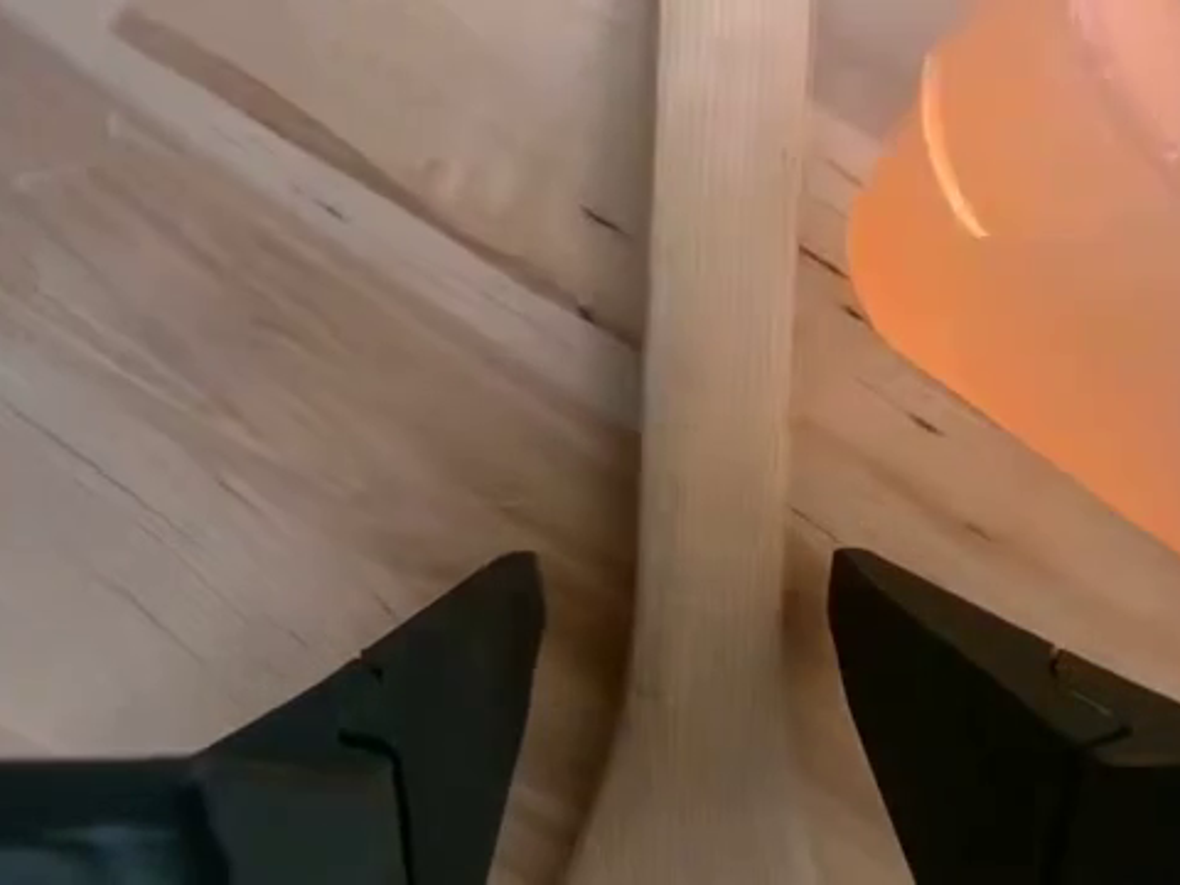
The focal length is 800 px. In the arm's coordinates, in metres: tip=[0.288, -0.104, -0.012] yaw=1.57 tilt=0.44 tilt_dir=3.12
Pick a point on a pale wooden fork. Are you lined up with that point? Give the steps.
Pale wooden fork: pixel (723, 369)
Spot straight below the gripper: (694, 573)
Error right in the image ≈ 0.005 m
Error up in the image ≈ 0.029 m
Image right, in the arm's axes = (cos(yaw), sin(yaw)) = (cos(1.57), sin(1.57)) = (0.001, 1.000)
Image up, in the arm's axes = (-sin(yaw), cos(yaw)) = (-1.000, 0.001)
Move = error right × image right + error up × image up = 0.005 × (0.001, 1.000) + 0.029 × (-1.000, 0.001) = (-0.029, 0.005) m
New position = tip + move = (0.288, -0.104) + (-0.029, 0.005) = (0.259, -0.099) m
Distance to move = √((-0.029)² + 0.005²) = 0.029 m
Lined up (within 0.02 m)? 0.029 ≥ 0.02, so no
